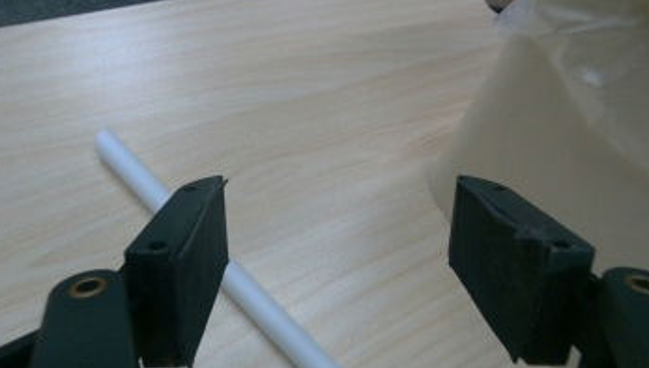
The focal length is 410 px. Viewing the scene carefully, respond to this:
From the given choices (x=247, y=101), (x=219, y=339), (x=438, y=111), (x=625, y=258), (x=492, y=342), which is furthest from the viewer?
(x=438, y=111)

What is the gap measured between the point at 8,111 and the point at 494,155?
0.818ft

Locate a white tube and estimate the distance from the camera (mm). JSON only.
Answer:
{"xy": [244, 292], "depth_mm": 176}

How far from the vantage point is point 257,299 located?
0.175 meters

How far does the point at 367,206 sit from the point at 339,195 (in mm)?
16

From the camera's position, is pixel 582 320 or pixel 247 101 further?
pixel 247 101

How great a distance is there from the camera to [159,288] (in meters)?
0.069

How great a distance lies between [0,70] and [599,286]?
293mm

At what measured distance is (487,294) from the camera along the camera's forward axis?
0.088 meters

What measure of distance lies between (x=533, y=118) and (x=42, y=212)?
0.218m

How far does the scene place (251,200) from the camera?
20.9 centimetres

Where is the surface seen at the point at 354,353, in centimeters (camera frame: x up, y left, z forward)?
(-7.4, -1.3, 17.8)

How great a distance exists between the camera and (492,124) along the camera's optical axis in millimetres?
175

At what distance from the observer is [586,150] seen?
138 mm

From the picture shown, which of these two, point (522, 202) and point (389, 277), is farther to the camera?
point (389, 277)

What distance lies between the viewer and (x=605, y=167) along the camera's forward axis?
0.440 feet

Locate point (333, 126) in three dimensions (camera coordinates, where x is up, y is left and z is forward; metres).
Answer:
(0.035, -0.005, 0.246)

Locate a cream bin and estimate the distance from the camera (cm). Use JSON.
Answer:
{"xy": [606, 113], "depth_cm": 12.0}

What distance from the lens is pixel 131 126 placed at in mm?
221
